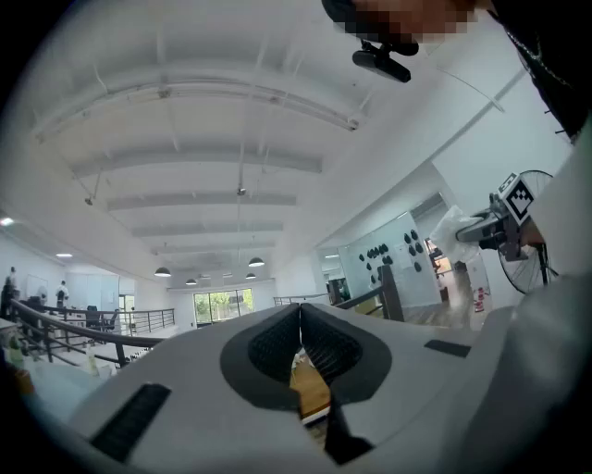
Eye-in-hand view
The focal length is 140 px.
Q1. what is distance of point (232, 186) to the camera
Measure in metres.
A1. The camera is 3.015 m from point (232, 186).

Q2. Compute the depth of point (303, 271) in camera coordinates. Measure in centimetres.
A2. Looks like 450.7 cm.

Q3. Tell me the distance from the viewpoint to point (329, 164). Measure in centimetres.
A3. That's 266.3 cm.

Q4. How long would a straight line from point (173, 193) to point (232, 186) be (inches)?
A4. 57.5 in or so.

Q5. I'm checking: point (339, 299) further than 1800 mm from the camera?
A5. yes

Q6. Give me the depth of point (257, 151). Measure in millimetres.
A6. 2287 mm, roughly.

